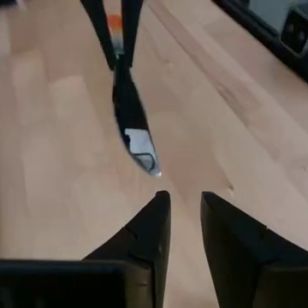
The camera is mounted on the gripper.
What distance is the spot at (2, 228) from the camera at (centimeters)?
26.3 cm
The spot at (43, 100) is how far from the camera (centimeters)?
36.0 cm
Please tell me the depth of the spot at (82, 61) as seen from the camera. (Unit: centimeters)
40.0 cm
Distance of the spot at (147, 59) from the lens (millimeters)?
392 mm
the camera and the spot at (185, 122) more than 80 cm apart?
no
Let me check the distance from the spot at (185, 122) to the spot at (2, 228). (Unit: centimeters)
21.8 cm
